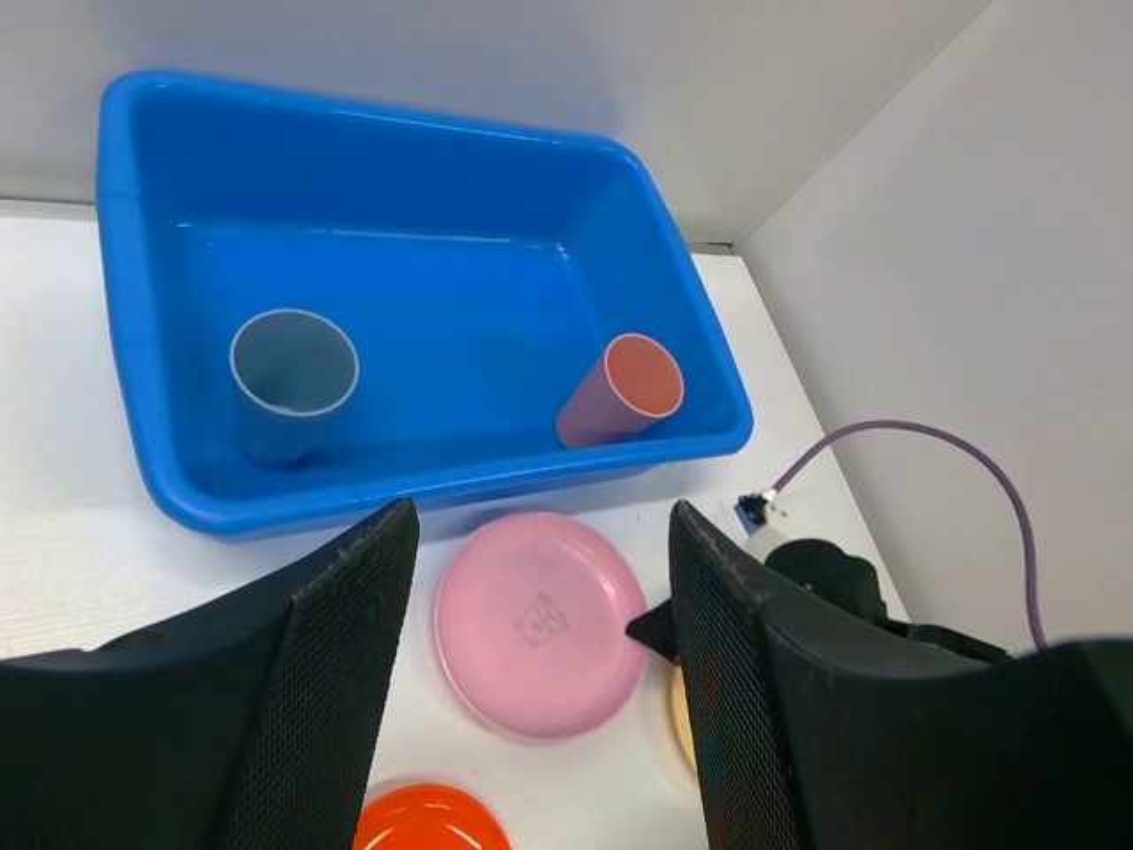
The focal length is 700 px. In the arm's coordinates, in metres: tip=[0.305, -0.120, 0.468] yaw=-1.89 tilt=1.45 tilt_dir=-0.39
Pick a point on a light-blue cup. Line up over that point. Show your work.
Light-blue cup: pixel (292, 362)
Spot straight below the gripper: (268, 750)
Error right in the image ≈ -0.051 m, after correcting for the viewing angle (in raw pixels, the point is right of the landing spot)
Error up in the image ≈ 0.264 m
Image right, in the arm's axes = (cos(yaw), sin(yaw)) = (cos(-1.89), sin(-1.89)) = (-0.314, -0.949)
Image up, in the arm's axes = (-sin(yaw), cos(yaw)) = (0.949, -0.314)
Move = error right × image right + error up × image up = -0.051 × (-0.314, -0.949) + 0.264 × (0.949, -0.314) = (0.267, -0.034) m
New position = tip + move = (0.305, -0.120) + (0.267, -0.034) = (0.572, -0.154) m
Length of the move = √(0.267² + (-0.034)²) = 0.269 m
Lined up to begin with (within 0.02 m)? 0.269 ≥ 0.02, so no
